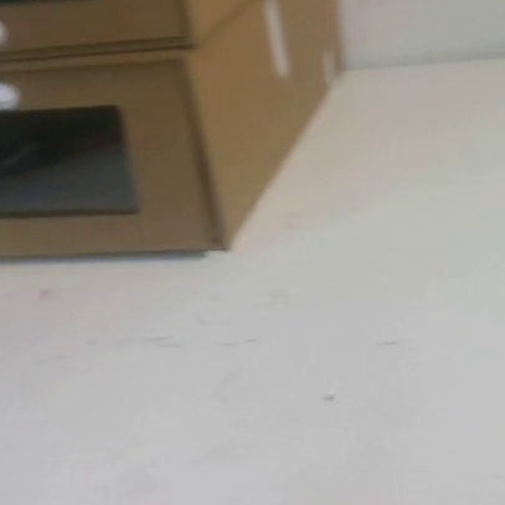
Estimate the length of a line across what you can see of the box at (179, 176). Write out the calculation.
Real size ≈ 13.3 cm
Edge pixels: (134, 54), (207, 249)
Apparent size = sqrt((207 - 134)^2 + (249 - 54)^2) = 208 px
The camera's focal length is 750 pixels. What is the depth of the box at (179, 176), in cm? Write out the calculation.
Depth = focal length * real size / apparent size = 750 * 13.3 / 208 = 48.0 cm
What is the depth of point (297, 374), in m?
0.377
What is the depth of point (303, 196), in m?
0.544
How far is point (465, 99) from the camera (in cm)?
67.3
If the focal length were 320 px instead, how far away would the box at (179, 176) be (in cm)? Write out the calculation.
Depth = focal length * real size / apparent size = 320 * 13.3 / 208 = 20.5 cm
